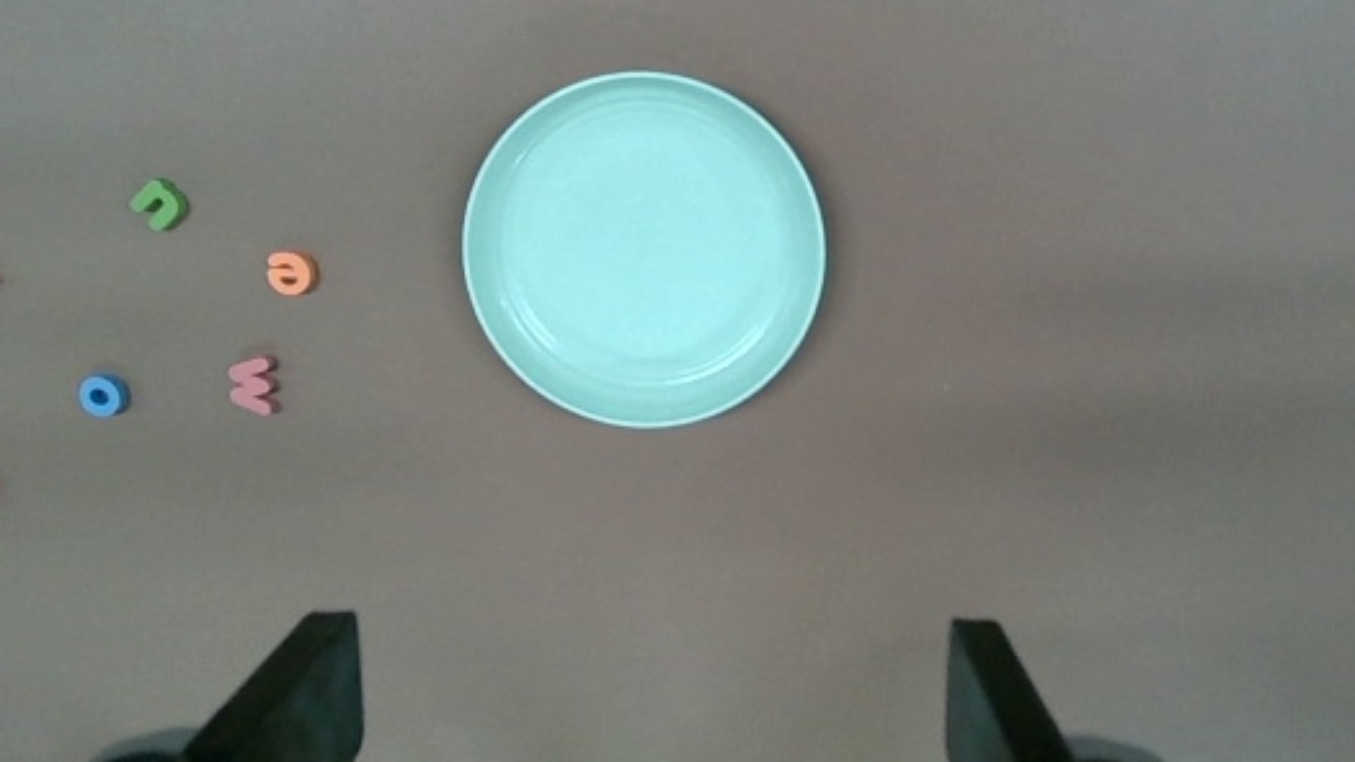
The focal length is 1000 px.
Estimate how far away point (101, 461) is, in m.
0.610
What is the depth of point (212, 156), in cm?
56.5
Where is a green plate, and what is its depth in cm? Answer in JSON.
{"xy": [646, 249], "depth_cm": 56.4}
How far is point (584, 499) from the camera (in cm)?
60.5
